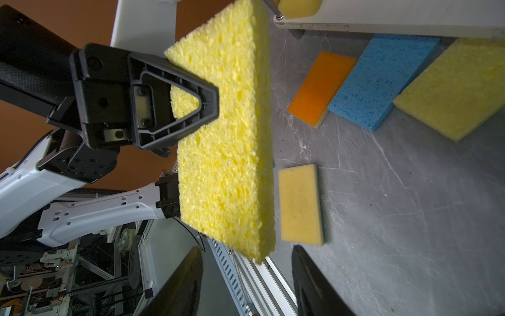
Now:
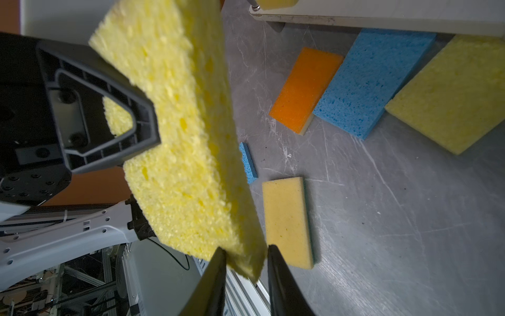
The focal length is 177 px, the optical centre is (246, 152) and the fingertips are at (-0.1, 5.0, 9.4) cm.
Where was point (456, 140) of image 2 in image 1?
[455, 128]
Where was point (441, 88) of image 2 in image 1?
[443, 84]
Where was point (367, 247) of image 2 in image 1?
[374, 226]
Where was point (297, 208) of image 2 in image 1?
[311, 191]
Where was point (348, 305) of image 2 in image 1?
[355, 279]
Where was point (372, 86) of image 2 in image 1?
[382, 83]
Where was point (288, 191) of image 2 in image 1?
[303, 176]
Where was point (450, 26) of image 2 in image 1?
[447, 31]
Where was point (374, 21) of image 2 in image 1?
[383, 27]
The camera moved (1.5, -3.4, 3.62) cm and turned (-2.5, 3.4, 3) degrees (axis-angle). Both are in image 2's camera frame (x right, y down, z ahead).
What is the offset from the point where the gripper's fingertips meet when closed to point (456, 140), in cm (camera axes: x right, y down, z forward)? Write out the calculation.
In image 1: (455, 128)
Lens distortion: small
Corrected for the turn = (455, 128) rotated by (2.5, -3.4, -3) degrees = (431, 112)
Parallax in y = 112 - 140 = -28 px
Pixels from centre = 112 - 152 = -40 px
Depth = (focal length × move down - pixels from centre × move ahead) / parallax = (177 × (-3.4) - (-40) × 3.62) / (-28) = (-601.8 - (-144.8)) / (-28) = -457 / (-28) = 16.3 cm
Right of the camera = (x - centre x) × depth / focal length = (456 - 246) × 16.3 / 177 = 19.3 cm
Down from the camera = (y - centre y) × depth / focal length = (140 - 152) × 16.3 / 177 = -1.1 cm
Offset = (right, down, depth) - fingertips = (19.3, -1.1, 16.3) - (-0.1, 5.0, 9.4) = (19.4, -6.1, 6.9) cm
Would the fingertips close on that exact spot? no
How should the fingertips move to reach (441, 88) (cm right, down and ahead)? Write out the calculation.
In image 1: (443, 84)
Lens distortion: small
Corrected for the turn = (443, 84) rotated by (2.5, -3.4, -3) degrees = (420, 70)
Parallax in x = 420 - 441 = -21 px
Pixels from centre = 420 - 246 = 174 px
Depth = (focal length × move right - pixels from centre × move ahead) / parallax = (177 × 1.5 - 174 × 3.62) / (-21) = (265.5 - 629.88) / (-21) = -364.38 / (-21) = 17.4 cm
Right of the camera ≈ 19.2 cm
Down from the camera ≈ -5.9 cm
Offset = (right, down, depth) - fingertips = (19.2, -5.9, 17.4) - (-0.1, 5.0, 9.4) = (19.3, -10.9, 8.0) cm
Would the fingertips close on that exact spot? no
